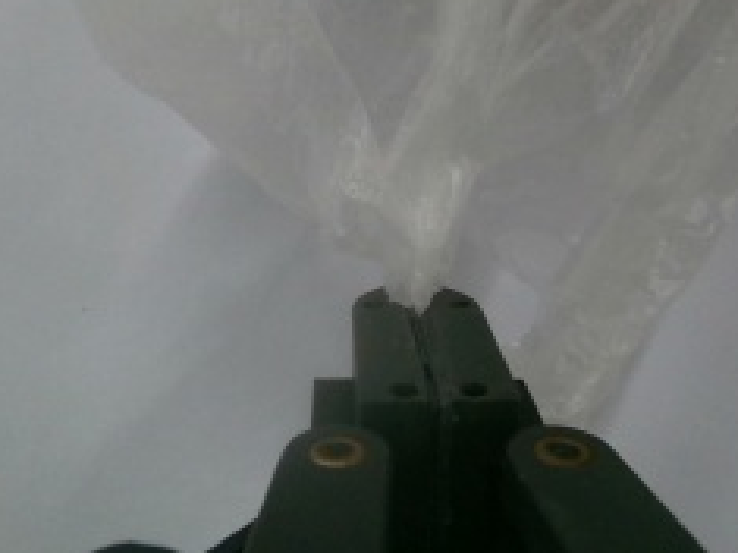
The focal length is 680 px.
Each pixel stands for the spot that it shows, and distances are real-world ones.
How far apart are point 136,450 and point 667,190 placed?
0.360 ft

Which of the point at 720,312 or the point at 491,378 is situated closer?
the point at 491,378

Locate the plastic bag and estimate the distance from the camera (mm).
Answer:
[434,218], 112 mm

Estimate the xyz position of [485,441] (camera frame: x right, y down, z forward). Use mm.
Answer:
(13, 19, 78)

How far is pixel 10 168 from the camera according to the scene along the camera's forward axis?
0.456ft

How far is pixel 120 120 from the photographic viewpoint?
14.5cm

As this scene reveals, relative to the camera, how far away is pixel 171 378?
5.00 inches

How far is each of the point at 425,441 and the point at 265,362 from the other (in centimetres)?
5.7

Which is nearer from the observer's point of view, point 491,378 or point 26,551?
point 491,378

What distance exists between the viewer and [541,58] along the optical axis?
12.4 centimetres

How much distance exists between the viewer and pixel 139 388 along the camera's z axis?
0.413ft

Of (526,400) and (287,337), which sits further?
(287,337)

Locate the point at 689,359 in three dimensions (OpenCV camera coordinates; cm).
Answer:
(6.3, 1.7, 13.7)

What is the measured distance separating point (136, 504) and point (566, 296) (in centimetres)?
8.7

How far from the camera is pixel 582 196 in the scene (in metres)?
0.13

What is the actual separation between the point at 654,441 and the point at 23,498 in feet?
0.38

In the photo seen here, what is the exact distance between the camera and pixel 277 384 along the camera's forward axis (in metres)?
0.13

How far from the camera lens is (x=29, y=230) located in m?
0.14
